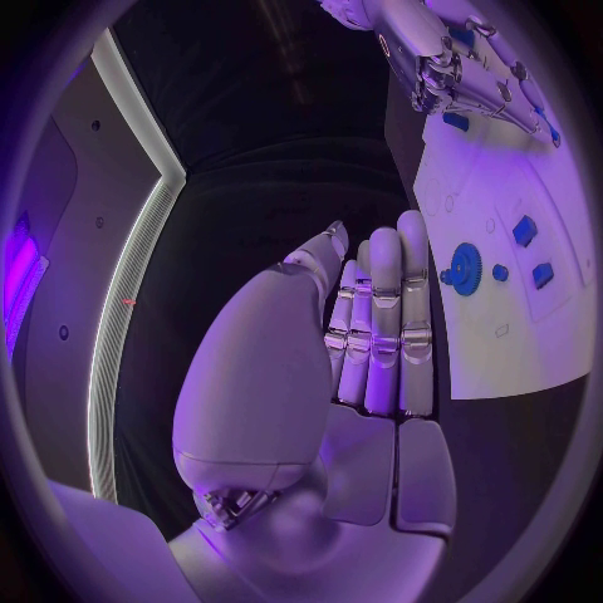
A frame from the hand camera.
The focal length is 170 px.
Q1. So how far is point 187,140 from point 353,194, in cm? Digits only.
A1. 148.4

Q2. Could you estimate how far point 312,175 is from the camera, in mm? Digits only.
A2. 797

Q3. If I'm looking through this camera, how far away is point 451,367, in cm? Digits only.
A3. 21.5

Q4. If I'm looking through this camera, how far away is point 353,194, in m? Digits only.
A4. 0.698

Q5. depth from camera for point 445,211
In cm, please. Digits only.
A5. 22.0

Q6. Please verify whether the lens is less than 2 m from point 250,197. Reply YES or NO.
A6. YES

